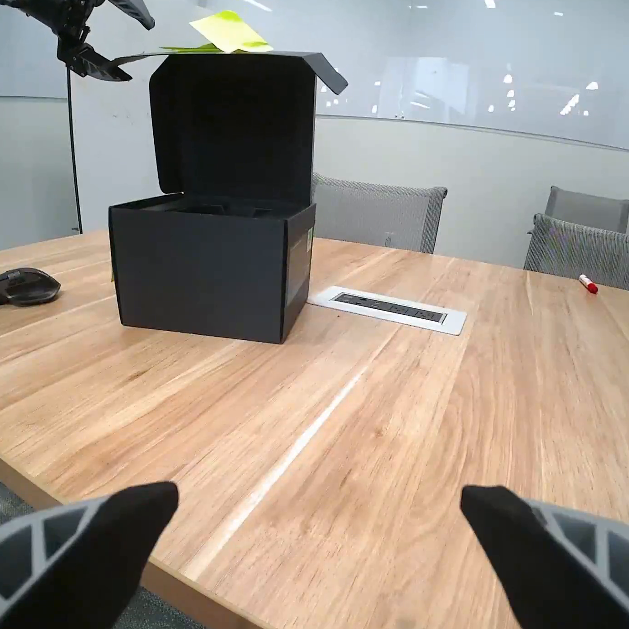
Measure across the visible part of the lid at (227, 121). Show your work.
Real span: about 22.7 cm
Edge pixels: (152, 114), (313, 129)
Apparent span = sqrt((313 - 152)^2 + (129 - 114)^2) = 162 px
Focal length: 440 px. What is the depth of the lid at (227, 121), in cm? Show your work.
Distance = focal length * real span / apparent span = 440 * 22.7 / 162 = 61.7 cm
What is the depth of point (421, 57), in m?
2.47
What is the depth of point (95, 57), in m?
0.53
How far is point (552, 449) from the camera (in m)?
0.39
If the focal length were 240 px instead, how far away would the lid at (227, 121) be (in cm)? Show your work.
Distance = focal length * real span / apparent span = 240 * 22.7 / 162 = 33.6 cm
